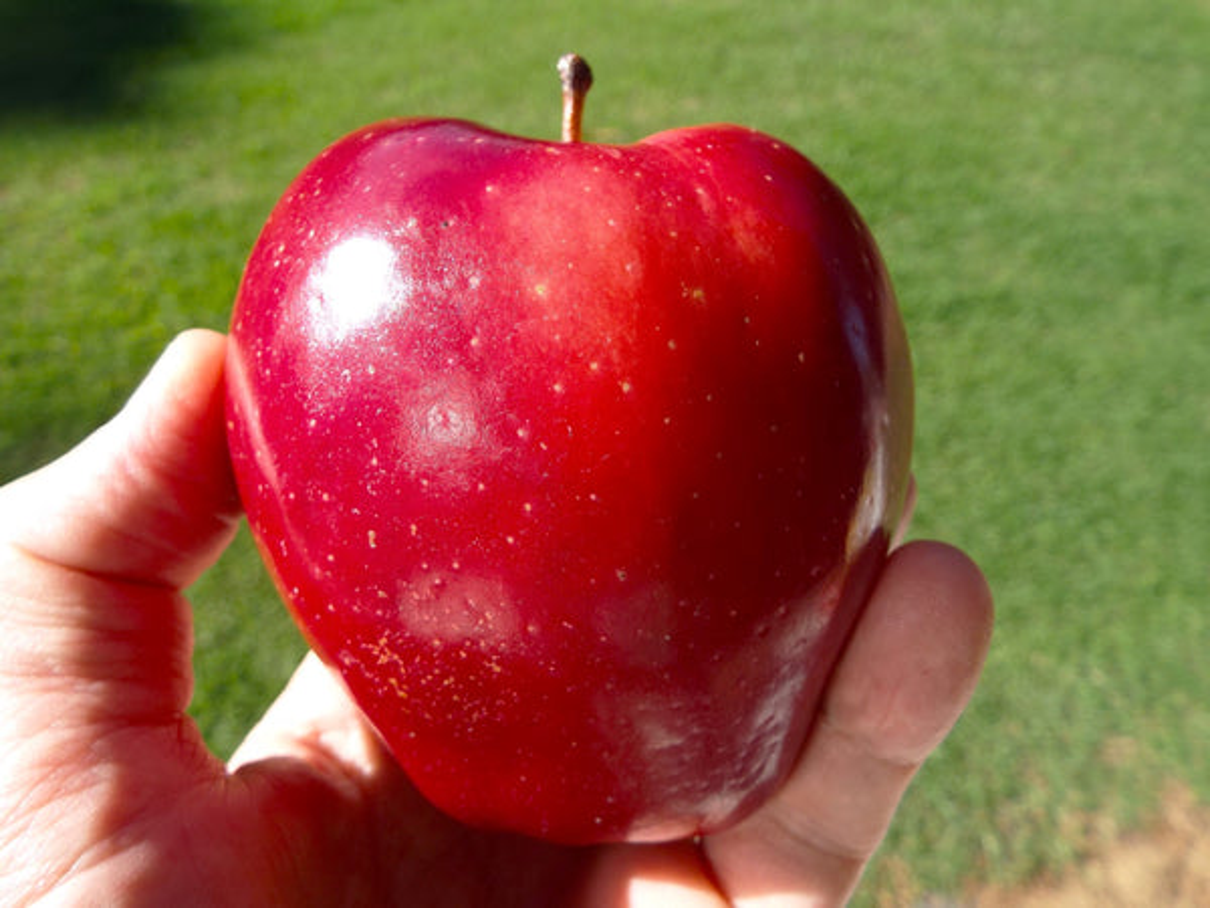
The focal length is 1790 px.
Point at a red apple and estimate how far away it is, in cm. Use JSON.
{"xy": [573, 457], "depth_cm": 19.6}
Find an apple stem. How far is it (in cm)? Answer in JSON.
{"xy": [573, 93], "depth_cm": 22.3}
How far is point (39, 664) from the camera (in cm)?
22.5
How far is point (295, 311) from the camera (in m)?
0.205
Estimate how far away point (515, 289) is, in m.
0.196
